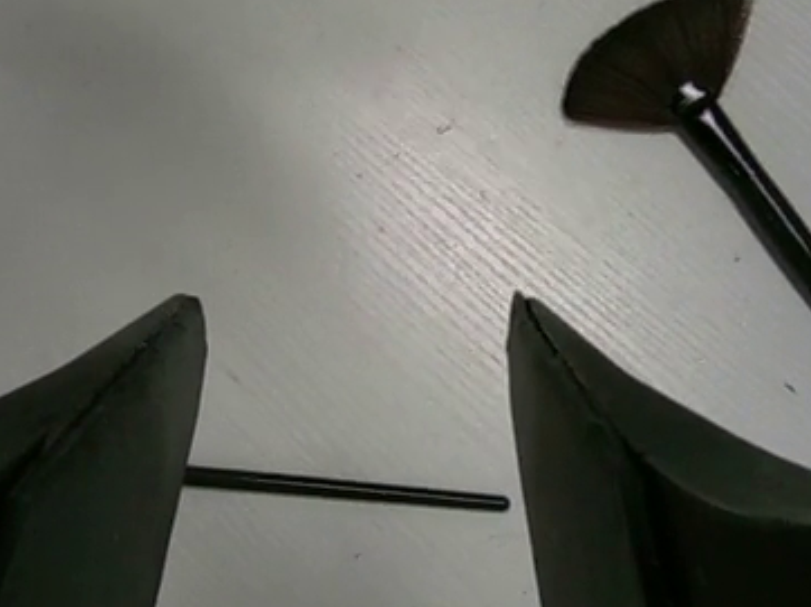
**Estimate the distance between the camera and the fan brush at (662, 61). [centimeters]**
The camera is 34.7cm from the fan brush at (662, 61).

**how far is the fan brush at (662, 61) off the gripper centerline, left or right? [centimeters]**
11.2cm right, more or less.

